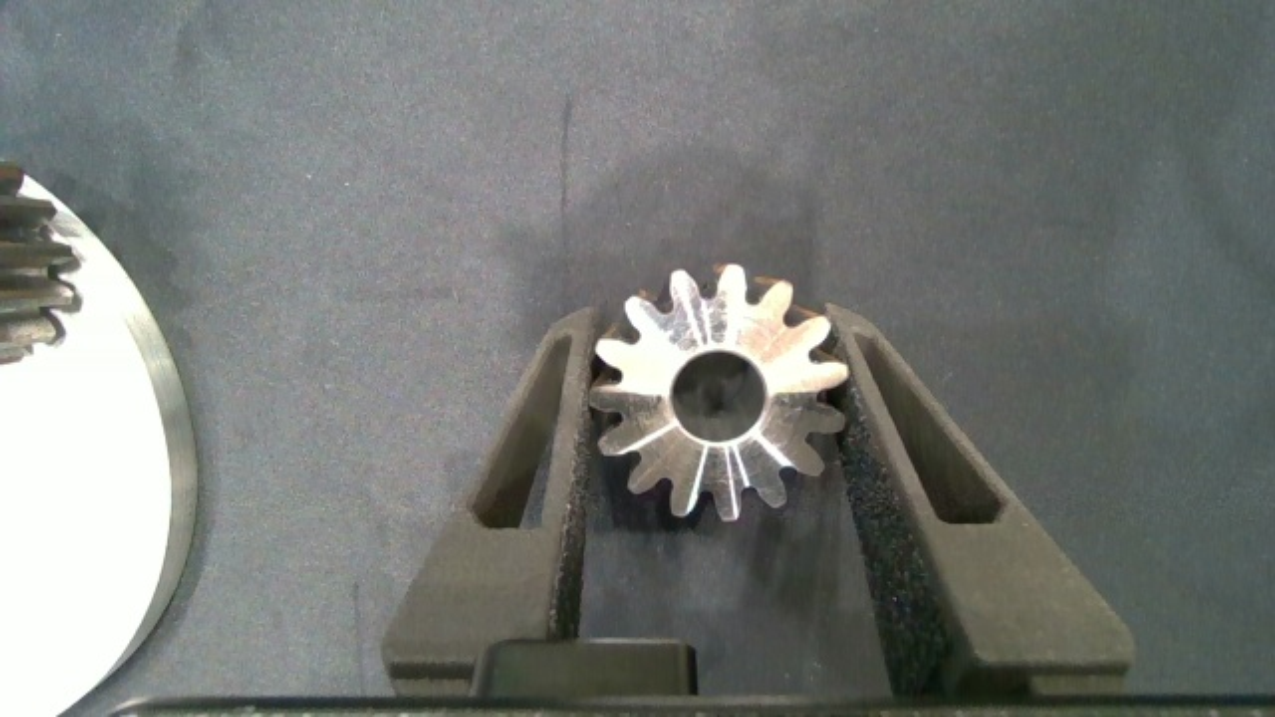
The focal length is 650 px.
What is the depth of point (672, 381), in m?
0.10
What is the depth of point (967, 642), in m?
0.06
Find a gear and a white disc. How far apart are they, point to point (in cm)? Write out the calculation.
Gear: at (720, 387), depth ≈ 10.9 cm
White disc: at (94, 417), depth ≈ 12.7 cm
Gap across the image ≈ 12.2 cm
Depth gap = 12.7 - 10.9 = 1.8 cm
Straight-line distance = √(gap across the image² + depth gap²) = √(12.2² + 1.8²) = 12.3 cm
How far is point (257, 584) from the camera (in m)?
0.14
